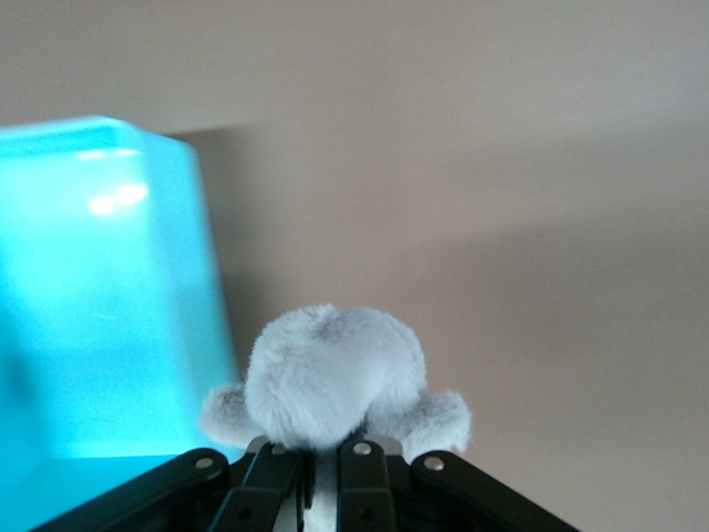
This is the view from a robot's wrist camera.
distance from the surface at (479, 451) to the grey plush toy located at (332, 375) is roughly thirty-five centimetres
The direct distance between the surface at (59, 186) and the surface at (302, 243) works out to twenty-two centimetres.
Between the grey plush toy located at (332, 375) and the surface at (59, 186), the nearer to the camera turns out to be the grey plush toy located at (332, 375).
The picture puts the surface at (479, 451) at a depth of forty-two centimetres.
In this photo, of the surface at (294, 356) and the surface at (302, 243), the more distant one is the surface at (302, 243).
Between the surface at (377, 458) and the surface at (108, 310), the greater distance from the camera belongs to the surface at (108, 310).
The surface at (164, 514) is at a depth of ten centimetres.
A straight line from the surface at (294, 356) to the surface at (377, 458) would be four centimetres long.
